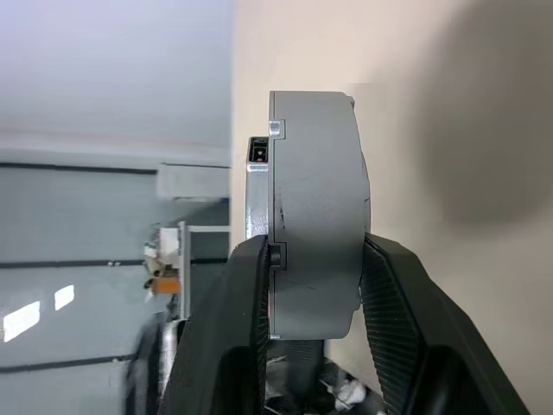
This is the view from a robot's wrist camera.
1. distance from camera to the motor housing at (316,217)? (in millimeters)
I'd say 89 mm.
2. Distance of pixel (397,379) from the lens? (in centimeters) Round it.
Approximately 7 cm.
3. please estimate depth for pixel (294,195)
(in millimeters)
90 mm.
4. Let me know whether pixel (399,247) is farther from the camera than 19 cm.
No.
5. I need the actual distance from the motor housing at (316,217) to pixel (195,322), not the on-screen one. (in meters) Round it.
About 0.04 m apart.
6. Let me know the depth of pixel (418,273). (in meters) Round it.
The depth is 0.07 m.
